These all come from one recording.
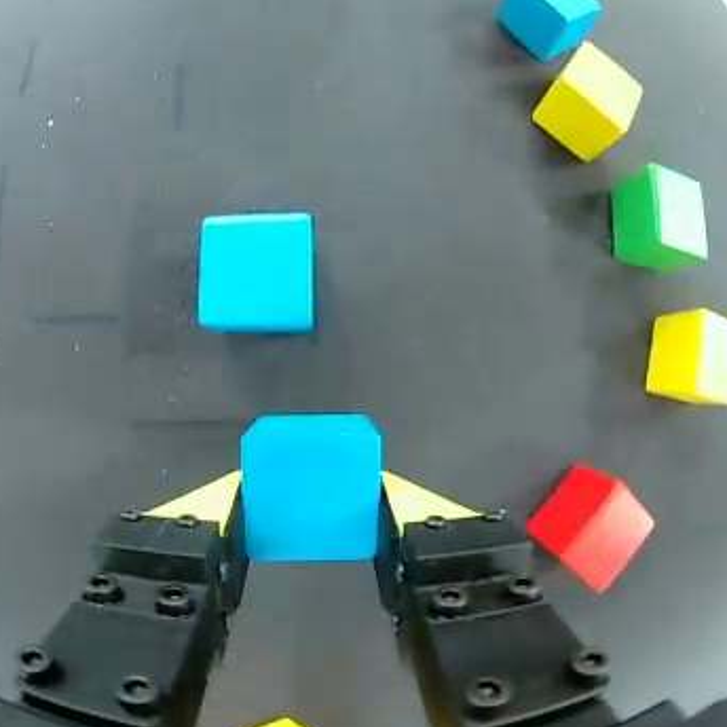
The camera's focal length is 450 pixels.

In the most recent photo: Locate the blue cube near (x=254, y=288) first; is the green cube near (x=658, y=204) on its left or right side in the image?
right
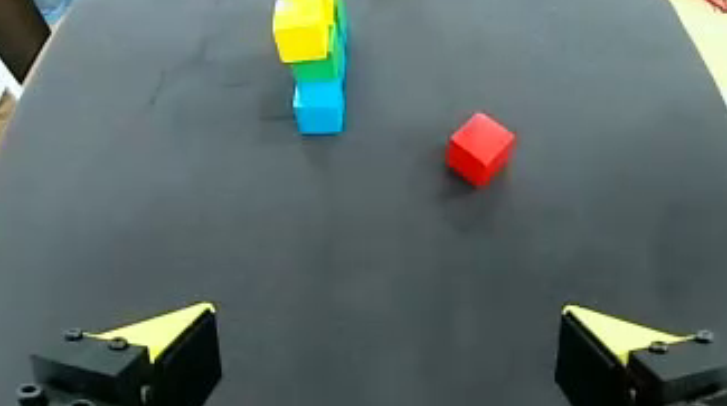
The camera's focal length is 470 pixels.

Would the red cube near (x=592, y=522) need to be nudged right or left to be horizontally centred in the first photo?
left
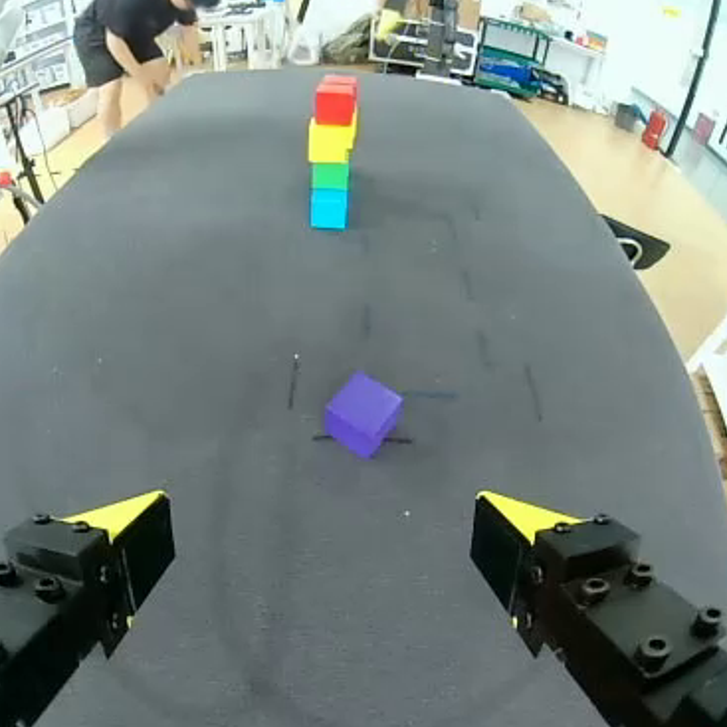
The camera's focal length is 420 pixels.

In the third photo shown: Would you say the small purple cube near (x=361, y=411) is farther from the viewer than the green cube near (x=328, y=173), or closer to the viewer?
closer
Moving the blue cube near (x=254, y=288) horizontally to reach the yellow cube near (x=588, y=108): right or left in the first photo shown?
right
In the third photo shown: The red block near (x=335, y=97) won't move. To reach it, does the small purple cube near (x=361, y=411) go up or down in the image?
up
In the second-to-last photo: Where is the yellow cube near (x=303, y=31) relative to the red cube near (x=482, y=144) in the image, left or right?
left
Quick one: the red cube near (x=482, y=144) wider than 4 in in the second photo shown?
no
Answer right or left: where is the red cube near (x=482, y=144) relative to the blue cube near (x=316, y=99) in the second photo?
right
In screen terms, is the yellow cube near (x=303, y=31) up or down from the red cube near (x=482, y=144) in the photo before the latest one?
up
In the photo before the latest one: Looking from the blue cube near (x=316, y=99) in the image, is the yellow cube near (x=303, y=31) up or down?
up
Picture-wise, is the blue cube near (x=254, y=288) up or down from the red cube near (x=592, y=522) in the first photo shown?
up
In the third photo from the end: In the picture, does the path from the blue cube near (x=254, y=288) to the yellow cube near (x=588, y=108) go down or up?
up
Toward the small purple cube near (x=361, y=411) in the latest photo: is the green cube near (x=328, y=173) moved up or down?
down
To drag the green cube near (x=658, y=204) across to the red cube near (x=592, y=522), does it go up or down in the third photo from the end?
down
